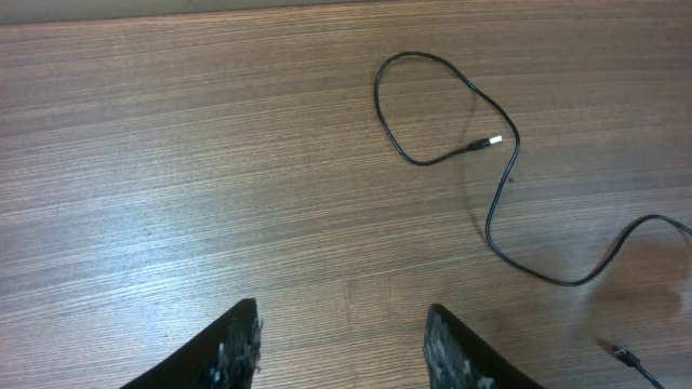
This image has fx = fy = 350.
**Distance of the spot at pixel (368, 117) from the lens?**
About 34.6 centimetres

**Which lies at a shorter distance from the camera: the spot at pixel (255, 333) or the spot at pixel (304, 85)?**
The spot at pixel (255, 333)

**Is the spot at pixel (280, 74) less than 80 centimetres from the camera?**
Yes

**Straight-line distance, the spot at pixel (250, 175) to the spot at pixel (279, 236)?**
About 6.3 centimetres

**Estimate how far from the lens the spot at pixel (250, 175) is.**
About 32.6 centimetres

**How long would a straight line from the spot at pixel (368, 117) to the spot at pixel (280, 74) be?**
About 9.8 centimetres

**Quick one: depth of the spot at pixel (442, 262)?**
About 32.1 centimetres

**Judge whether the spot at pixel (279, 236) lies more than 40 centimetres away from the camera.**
No

